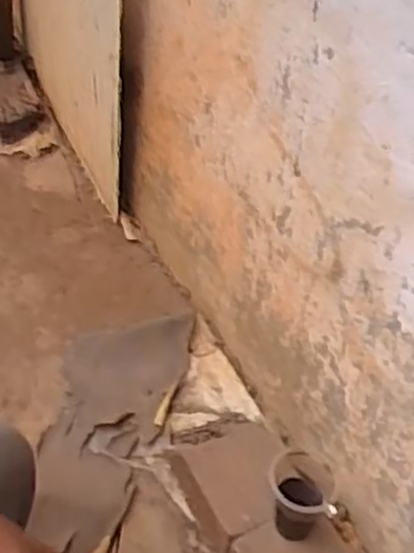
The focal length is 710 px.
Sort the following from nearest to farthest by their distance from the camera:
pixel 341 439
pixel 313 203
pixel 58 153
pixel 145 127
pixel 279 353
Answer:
pixel 313 203
pixel 341 439
pixel 279 353
pixel 145 127
pixel 58 153

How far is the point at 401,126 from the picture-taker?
0.60m

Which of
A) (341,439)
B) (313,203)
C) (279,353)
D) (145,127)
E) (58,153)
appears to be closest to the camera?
(313,203)

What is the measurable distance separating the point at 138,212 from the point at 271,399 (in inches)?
17.60

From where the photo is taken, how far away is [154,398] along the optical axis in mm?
1036

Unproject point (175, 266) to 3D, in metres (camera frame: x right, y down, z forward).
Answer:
(-0.053, -0.019, 1.203)

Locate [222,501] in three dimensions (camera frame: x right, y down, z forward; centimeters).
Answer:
(1.7, 26.1, 88.5)

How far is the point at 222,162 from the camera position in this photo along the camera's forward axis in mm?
934

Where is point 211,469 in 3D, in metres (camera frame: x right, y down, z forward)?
(0.005, 0.232, 0.914)

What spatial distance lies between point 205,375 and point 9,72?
96.0cm

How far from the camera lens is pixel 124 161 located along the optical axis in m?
1.24

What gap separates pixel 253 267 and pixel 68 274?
418mm

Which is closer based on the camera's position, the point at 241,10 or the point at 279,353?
the point at 241,10

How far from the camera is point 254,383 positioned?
40.70 inches

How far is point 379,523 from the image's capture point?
842 millimetres

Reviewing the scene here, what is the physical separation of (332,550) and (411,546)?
9.2cm

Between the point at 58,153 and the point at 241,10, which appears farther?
the point at 58,153

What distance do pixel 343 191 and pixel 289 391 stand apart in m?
0.33

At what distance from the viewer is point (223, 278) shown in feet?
3.39

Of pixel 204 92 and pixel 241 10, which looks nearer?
pixel 241 10

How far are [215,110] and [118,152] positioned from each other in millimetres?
353

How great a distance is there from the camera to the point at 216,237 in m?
1.02

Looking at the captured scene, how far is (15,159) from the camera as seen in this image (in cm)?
145.7
